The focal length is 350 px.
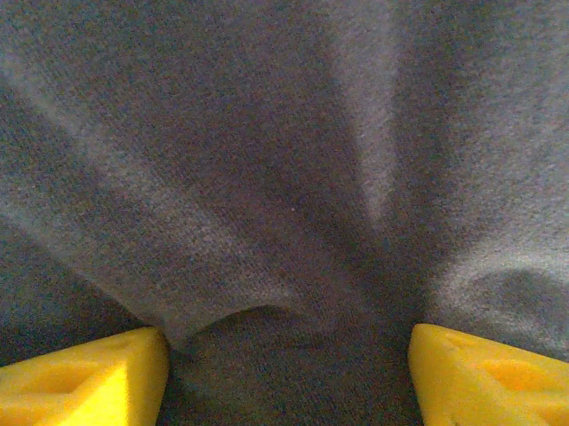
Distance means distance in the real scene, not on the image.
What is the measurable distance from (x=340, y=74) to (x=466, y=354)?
69mm

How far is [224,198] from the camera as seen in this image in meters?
0.083

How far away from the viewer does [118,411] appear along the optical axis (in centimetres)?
6.8

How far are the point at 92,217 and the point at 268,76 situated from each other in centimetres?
5.2

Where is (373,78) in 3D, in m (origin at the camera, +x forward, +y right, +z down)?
(0.086, 0.021, -0.033)

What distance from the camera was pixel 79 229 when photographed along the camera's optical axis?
7.7 centimetres

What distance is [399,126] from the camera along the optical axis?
87mm

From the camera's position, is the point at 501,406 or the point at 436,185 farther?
the point at 436,185

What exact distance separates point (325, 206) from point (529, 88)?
0.057m

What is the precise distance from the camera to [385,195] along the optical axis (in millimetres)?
87

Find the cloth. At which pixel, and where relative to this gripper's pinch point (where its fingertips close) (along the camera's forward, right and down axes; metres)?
(268,160), offset (-0.010, -0.005, -0.047)

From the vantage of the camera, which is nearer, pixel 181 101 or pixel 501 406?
pixel 501 406

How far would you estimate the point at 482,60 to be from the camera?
82mm

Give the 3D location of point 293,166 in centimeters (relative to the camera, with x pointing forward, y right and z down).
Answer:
(8.4, 0.1, -1.1)

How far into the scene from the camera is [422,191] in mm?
88

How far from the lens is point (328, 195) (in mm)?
85

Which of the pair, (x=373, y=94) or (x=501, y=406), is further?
(x=373, y=94)

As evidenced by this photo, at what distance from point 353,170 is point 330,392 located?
5.7 cm
